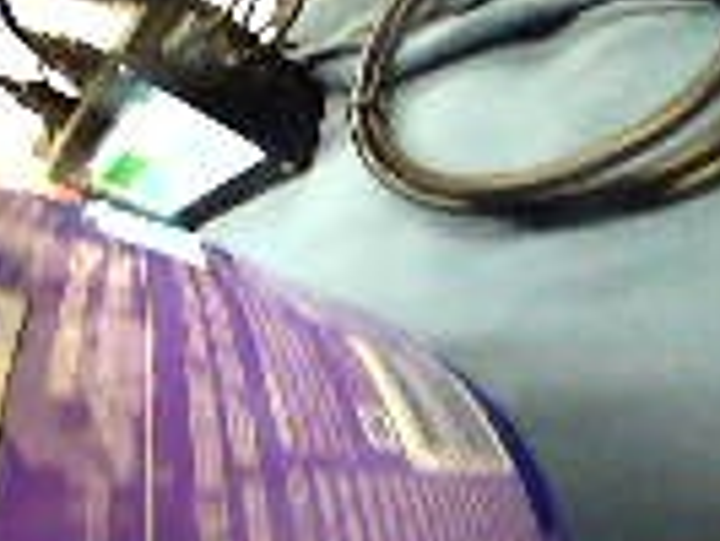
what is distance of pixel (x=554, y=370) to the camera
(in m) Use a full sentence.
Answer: In camera coordinates, pixel (x=554, y=370) has a depth of 0.086 meters.
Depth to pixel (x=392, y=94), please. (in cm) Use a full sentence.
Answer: The z-distance from the camera to pixel (x=392, y=94) is 17.4 centimeters.
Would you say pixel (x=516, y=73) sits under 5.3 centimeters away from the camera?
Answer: no
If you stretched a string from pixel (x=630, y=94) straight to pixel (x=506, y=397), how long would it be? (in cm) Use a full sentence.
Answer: distance from pixel (x=630, y=94) to pixel (x=506, y=397) is roughly 8.8 centimeters
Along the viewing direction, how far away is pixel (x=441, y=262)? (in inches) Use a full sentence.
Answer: The z-distance from the camera to pixel (x=441, y=262) is 4.8 inches.
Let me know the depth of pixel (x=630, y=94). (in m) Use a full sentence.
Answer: Pixel (x=630, y=94) is at a depth of 0.098 meters.
